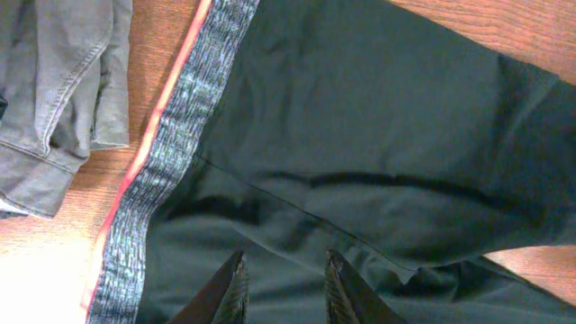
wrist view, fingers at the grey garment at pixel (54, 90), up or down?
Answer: up
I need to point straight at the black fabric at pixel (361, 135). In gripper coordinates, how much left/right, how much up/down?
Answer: 6.9 cm to the right, 2.7 cm down
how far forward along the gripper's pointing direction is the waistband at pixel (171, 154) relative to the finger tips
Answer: about 15.7 cm
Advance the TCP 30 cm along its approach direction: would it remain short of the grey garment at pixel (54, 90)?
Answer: no
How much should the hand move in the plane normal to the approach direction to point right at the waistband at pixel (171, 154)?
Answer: 10.0 cm to the left, 3.2 cm down
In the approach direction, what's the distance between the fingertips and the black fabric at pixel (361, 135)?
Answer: about 19.0 cm
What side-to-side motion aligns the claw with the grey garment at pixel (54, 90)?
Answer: 15.6 cm to the left
